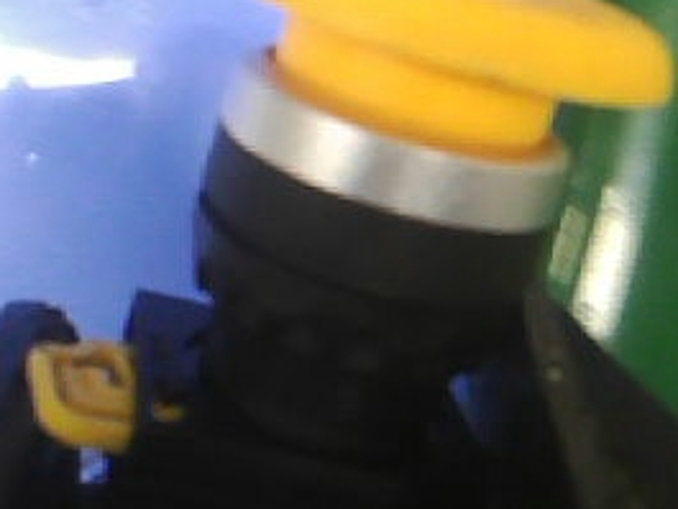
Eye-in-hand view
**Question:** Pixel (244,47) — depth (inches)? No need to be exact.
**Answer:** 9 inches

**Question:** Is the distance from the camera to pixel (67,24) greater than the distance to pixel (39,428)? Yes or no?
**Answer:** yes

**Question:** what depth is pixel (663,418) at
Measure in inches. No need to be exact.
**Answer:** 4 inches

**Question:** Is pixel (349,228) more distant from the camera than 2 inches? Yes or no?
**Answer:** yes

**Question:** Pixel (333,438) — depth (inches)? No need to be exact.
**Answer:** 4 inches

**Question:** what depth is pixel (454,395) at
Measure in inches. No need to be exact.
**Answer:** 5 inches

